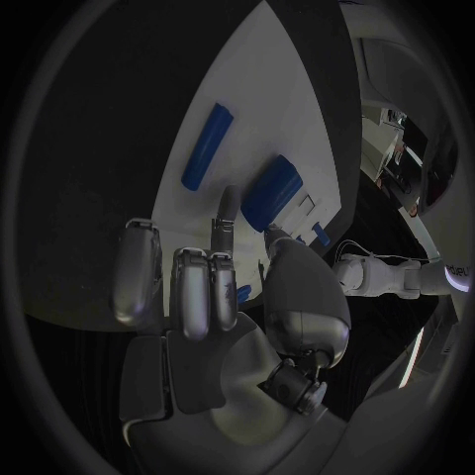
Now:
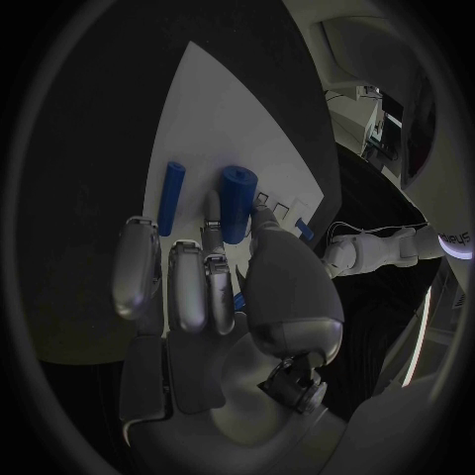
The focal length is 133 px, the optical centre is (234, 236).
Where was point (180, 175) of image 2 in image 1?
[229, 118]
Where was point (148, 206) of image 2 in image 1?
[179, 147]
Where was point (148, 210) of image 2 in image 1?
[178, 152]
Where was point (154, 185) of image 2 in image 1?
[192, 124]
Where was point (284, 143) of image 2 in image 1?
[322, 137]
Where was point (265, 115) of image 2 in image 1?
[313, 100]
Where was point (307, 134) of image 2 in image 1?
[341, 136]
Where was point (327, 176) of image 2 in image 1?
[348, 188]
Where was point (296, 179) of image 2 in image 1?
[324, 179]
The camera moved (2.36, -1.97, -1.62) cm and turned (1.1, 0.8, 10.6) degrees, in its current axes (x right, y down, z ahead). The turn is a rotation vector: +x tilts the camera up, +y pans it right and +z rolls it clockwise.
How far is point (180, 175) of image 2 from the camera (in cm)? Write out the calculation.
Match in image 1: (229, 118)
Lens distortion: too large to triangulate
Depth ≈ 8.6 cm
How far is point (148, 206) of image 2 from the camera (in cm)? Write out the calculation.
Match in image 1: (179, 147)
Lens distortion: too large to triangulate
Depth ≈ 9.7 cm
